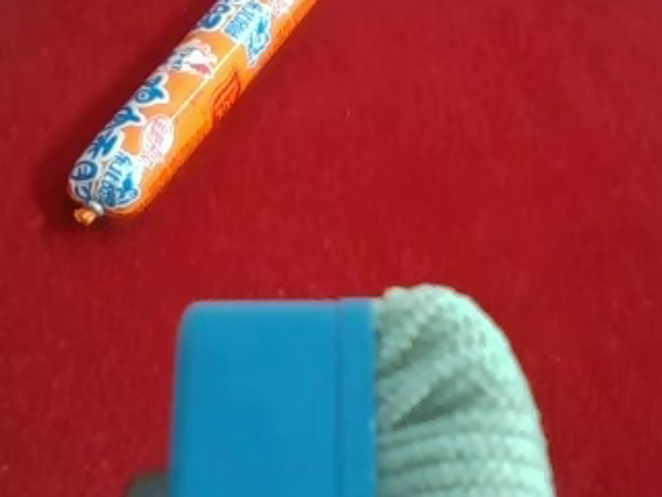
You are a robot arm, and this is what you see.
The camera depth at point [201, 429] is 8.6 centimeters.
Looking through the camera, point [559, 425] is about 48.9 centimeters away.
The depth of point [203, 319] is 9.1 centimeters.
From the viewpoint of this photo, point [172, 38] is 48.2 centimeters away.
In camera coordinates, point [15, 150] has a depth of 42.8 centimeters.
Between point [452, 21] and point [385, 355], the nearer to the camera turns out to be point [385, 355].
